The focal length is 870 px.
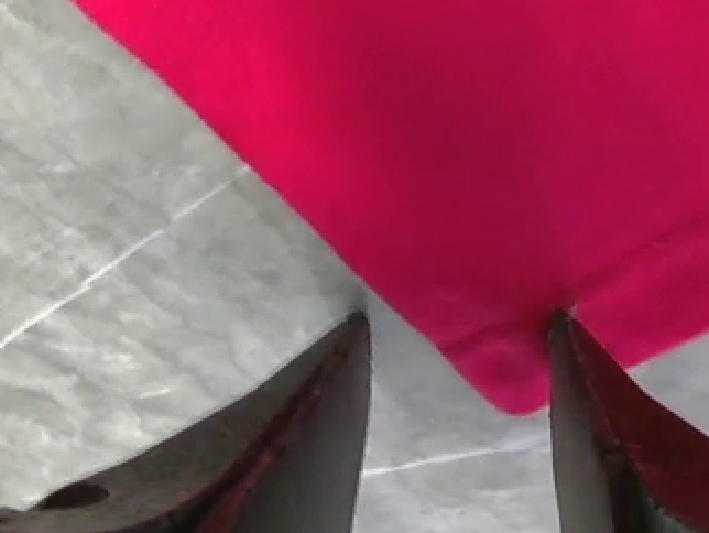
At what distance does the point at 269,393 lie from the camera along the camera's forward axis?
0.111 m

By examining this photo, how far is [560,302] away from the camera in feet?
0.480

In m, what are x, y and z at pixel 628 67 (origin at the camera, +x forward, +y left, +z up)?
(0.114, -0.038, 0.027)

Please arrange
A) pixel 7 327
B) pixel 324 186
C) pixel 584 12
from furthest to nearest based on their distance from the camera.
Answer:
pixel 7 327 → pixel 324 186 → pixel 584 12

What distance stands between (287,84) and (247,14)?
1.1cm

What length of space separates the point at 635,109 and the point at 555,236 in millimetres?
26

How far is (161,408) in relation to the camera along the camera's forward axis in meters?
0.166

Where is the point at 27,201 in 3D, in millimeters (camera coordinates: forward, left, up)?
(131, 46, 9)

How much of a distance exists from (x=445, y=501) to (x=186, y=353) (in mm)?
71

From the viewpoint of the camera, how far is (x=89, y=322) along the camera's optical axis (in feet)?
0.490

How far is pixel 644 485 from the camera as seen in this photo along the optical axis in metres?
0.075

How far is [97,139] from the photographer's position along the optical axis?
0.124m

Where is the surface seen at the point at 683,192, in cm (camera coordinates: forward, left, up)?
(12.9, -5.1, 1.1)

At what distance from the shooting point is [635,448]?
8.5 centimetres

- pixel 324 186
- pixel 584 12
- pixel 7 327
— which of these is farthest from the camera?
pixel 7 327

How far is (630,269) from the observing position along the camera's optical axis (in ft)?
0.459

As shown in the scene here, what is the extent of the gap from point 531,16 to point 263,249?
56 millimetres

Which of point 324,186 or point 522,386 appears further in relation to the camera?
point 522,386

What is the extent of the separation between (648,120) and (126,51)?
71 millimetres

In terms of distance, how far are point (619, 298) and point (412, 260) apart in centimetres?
3.7

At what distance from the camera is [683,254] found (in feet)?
0.451

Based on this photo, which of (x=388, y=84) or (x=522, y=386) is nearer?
(x=388, y=84)

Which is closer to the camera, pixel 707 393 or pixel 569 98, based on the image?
pixel 569 98
